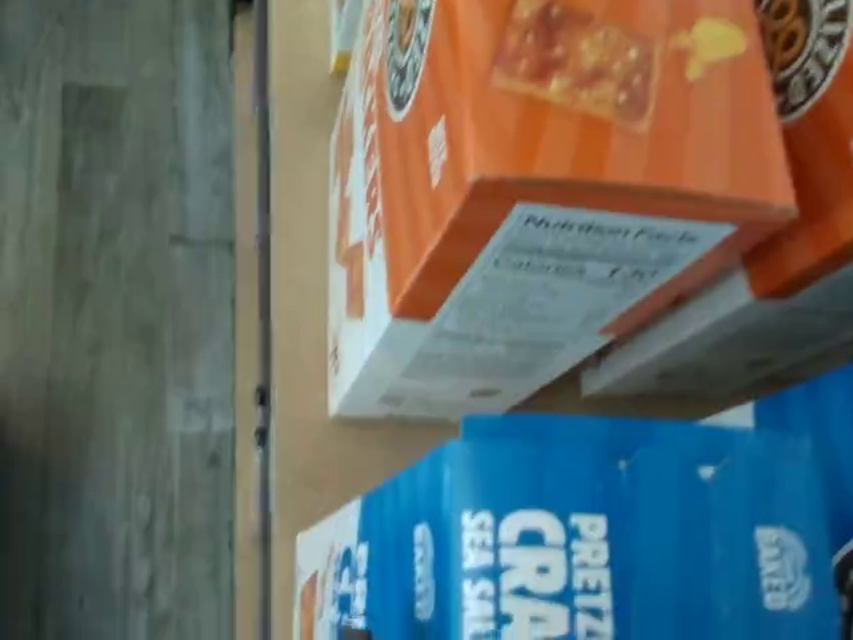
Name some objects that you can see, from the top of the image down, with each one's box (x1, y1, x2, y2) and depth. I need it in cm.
orange cracker box: [329, 0, 796, 417], 15.3 cm
orange cracker box: [582, 0, 853, 397], 25.9 cm

